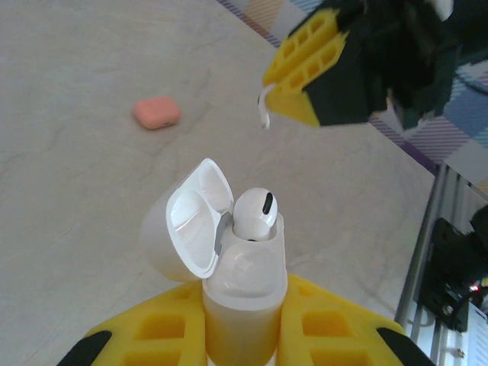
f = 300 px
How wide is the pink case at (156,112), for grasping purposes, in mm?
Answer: 61 mm
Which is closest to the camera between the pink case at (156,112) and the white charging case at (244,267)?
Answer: It's the white charging case.
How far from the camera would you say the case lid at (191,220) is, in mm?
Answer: Maybe 80 mm.
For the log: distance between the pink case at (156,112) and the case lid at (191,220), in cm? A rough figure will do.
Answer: It's about 35 cm.
